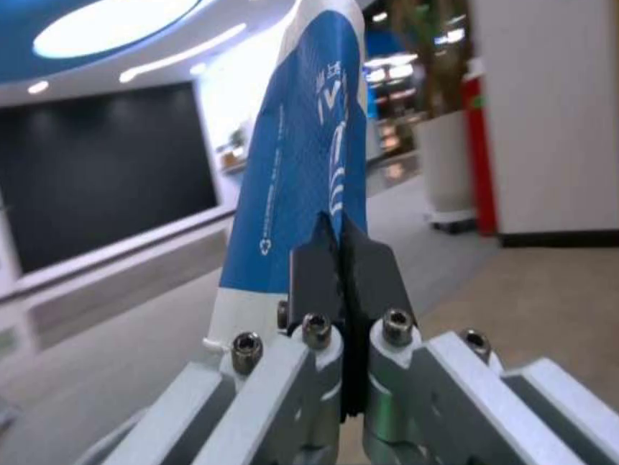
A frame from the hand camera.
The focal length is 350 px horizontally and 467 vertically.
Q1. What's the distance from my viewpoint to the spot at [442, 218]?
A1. Roughly 2.27 m.

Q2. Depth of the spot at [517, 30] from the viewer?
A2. Roughly 1.47 m.

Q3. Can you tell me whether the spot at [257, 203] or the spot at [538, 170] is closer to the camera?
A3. The spot at [257, 203].

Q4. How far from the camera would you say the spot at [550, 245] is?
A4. Roughly 1.54 m.

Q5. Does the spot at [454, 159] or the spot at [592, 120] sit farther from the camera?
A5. The spot at [454, 159].

